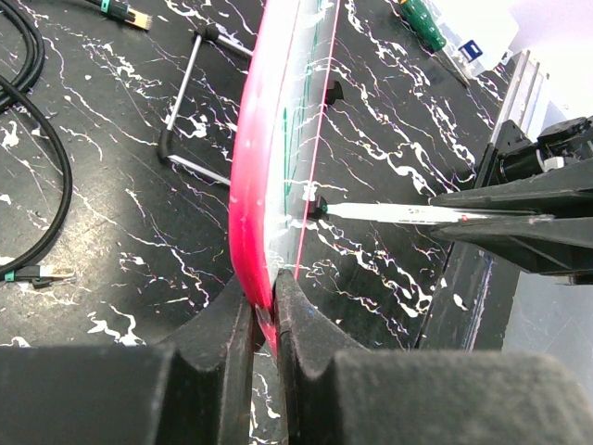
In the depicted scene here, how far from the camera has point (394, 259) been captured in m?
0.454

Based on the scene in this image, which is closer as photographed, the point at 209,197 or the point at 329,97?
the point at 209,197

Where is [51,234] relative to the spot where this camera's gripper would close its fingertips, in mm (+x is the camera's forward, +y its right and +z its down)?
(127, -164, -11)

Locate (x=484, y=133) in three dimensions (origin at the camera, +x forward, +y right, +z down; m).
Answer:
(0.612, 0.278, -0.133)

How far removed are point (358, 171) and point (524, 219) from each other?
256 millimetres

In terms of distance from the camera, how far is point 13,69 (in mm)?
294

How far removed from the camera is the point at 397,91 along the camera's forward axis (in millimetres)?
531

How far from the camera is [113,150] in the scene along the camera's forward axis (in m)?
0.320

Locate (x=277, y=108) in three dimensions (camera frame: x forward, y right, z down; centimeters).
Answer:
(9.1, -0.4, -2.6)

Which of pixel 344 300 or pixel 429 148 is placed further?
pixel 429 148

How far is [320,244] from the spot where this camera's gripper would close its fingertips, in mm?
259

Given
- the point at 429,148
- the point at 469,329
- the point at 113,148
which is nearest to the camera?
the point at 113,148

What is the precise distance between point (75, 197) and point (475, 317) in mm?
458

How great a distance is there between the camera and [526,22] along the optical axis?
0.711 meters

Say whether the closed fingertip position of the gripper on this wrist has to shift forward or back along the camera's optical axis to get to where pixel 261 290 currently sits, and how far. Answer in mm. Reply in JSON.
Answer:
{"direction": "back", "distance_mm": 43}

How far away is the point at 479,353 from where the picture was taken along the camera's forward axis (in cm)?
3.5

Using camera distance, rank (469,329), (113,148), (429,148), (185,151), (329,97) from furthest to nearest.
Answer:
(429,148) → (469,329) → (329,97) → (185,151) → (113,148)

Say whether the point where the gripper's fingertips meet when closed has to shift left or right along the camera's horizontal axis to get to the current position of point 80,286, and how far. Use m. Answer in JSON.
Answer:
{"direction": "left", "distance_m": 0.147}

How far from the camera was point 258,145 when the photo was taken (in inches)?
3.51

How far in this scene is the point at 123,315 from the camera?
294 millimetres

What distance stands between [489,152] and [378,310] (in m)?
0.325

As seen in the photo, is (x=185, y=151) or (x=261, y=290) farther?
(x=185, y=151)

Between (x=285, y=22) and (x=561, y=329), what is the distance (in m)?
0.657

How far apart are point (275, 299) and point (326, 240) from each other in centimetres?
29.8

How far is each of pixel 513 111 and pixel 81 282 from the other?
0.679 m

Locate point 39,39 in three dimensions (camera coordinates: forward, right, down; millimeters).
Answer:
(304, -205, -146)

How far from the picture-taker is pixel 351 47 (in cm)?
50.7
